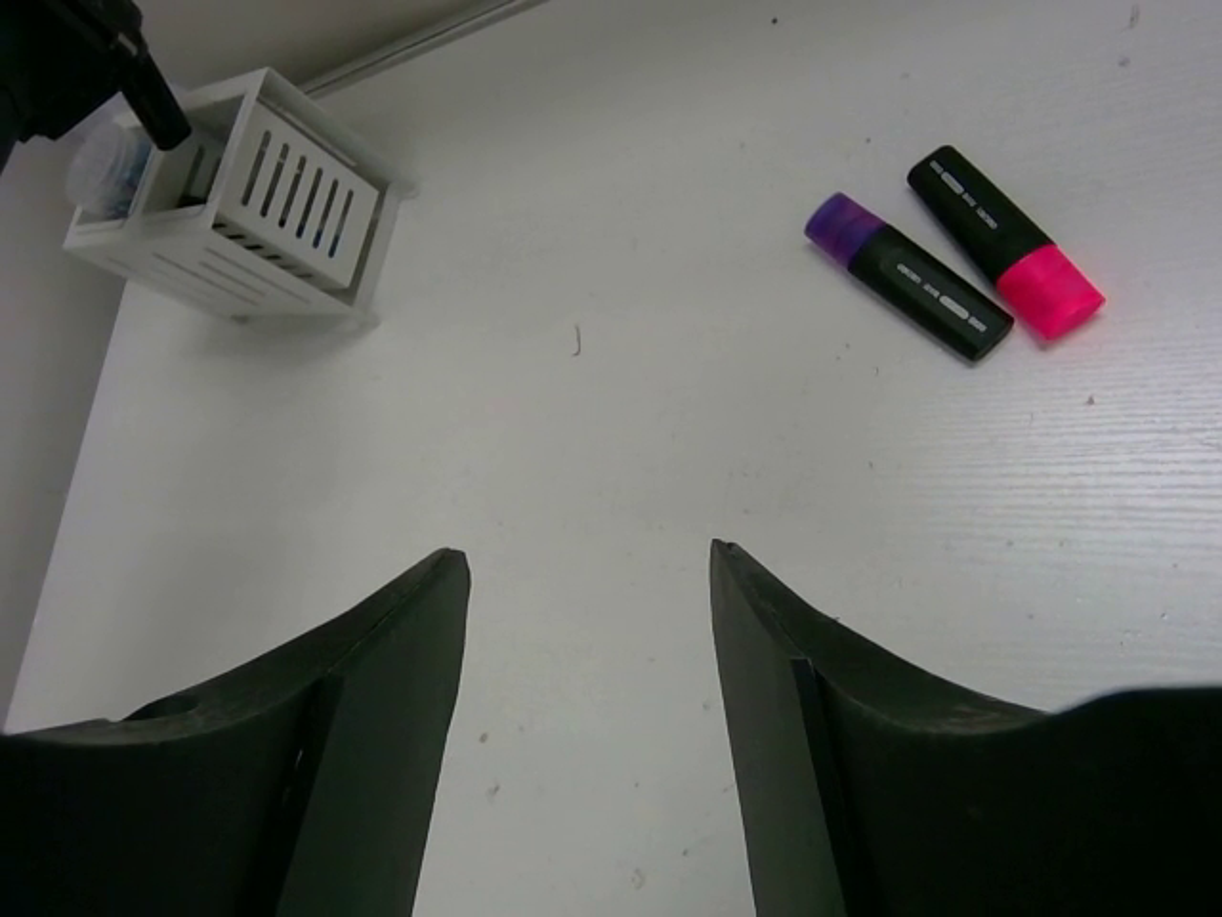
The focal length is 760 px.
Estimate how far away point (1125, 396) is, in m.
0.290
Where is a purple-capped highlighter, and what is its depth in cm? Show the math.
Location: (871, 249)
Edges: (888, 303), (926, 252)
Size in the image = √((926 − 888)² + (303 − 252)²) = 64 px
Actual size ≈ 2.7 cm
Distance from the camera = focal length × actual size / size in the image = 760 × 2.7 / 64 = 32.1 cm
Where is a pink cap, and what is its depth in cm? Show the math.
Location: (1051, 295)
Edges: (1020, 263), (1079, 325)
Size in the image = √((1079 − 1020)² + (325 − 263)²) = 86 px
Actual size ≈ 3.4 cm
Distance from the camera = focal length × actual size / size in the image = 760 × 3.4 / 86 = 30.0 cm
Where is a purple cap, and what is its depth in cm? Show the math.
Location: (842, 224)
Edges: (824, 249), (860, 206)
Size in the image = √((860 − 824)² + (249 − 206)²) = 56 px
Actual size ≈ 2.5 cm
Distance from the camera = focal length × actual size / size in the image = 760 × 2.5 / 56 = 33.9 cm
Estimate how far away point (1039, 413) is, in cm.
30.4
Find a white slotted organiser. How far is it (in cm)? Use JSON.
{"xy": [264, 218], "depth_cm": 45.0}
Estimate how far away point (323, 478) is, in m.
0.517
